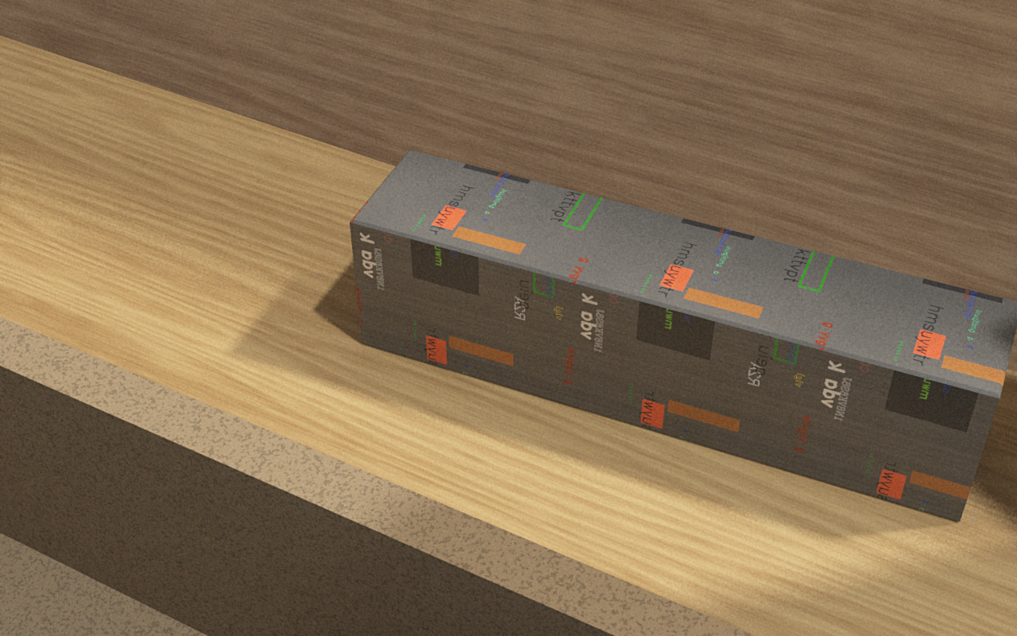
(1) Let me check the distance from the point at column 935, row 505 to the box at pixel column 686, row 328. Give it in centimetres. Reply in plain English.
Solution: The point at column 935, row 505 and the box at pixel column 686, row 328 are 8.2 cm apart.
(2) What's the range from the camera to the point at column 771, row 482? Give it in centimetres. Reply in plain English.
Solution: The point at column 771, row 482 is at a depth of 39.0 cm.
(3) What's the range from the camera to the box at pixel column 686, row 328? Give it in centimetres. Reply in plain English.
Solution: The box at pixel column 686, row 328 has a depth from the camera of 37.4 cm.
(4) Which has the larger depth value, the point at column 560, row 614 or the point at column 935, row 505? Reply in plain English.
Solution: Looking at the point at column 560, row 614 and the point at column 935, row 505, the one further back is the point at column 935, row 505.
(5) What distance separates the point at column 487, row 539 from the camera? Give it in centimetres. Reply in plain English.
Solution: Measured from the camera, the point at column 487, row 539 is 28.0 cm away.
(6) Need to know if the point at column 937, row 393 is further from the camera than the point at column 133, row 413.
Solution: yes
